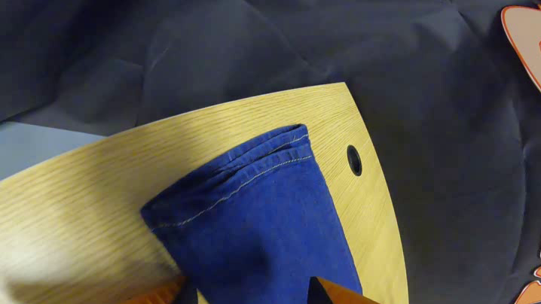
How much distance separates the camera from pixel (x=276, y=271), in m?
0.20 metres
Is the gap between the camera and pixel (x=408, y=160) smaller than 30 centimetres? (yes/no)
No
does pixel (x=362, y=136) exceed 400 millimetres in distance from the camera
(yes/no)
Yes
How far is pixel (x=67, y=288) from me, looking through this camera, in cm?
8 centimetres
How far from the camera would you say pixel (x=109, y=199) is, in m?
0.13 metres
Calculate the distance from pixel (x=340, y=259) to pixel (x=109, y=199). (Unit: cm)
29 centimetres
